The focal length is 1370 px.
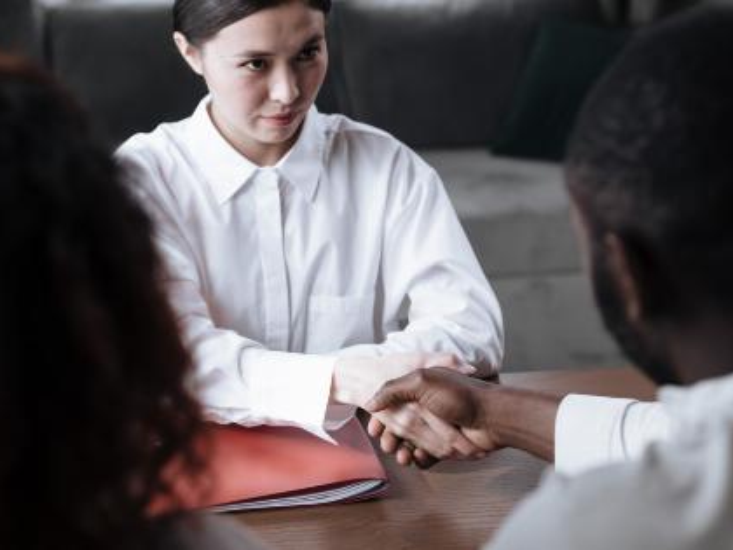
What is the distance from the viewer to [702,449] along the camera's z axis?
75cm

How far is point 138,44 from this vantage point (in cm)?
365

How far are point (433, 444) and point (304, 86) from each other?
22.2 inches

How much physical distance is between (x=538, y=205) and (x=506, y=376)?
6.03 feet

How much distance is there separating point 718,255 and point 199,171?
1.06 meters

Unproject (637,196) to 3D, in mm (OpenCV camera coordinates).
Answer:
(176, -51, 893)

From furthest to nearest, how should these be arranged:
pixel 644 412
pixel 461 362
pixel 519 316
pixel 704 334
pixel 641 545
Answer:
1. pixel 519 316
2. pixel 461 362
3. pixel 644 412
4. pixel 704 334
5. pixel 641 545

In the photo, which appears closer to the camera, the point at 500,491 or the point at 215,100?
the point at 500,491

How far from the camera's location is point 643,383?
161 cm

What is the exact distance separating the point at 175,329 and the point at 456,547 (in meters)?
0.54

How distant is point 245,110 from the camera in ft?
5.81

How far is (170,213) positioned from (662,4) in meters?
2.70

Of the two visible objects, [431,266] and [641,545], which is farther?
[431,266]

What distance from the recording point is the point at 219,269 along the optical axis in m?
1.80

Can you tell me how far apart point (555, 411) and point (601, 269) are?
0.47 m

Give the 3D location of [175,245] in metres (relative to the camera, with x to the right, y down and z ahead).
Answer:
(-0.24, -0.04, 1.74)

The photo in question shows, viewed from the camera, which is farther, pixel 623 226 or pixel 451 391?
pixel 451 391

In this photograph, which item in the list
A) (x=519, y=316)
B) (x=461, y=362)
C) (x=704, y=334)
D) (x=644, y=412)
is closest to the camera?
(x=704, y=334)

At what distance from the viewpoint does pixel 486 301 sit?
177 centimetres

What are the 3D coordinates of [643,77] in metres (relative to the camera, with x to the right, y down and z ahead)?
(0.18, -0.13, 0.90)

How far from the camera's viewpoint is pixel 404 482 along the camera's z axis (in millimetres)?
1360

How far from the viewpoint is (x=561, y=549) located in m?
0.72

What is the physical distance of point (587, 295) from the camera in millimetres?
3495
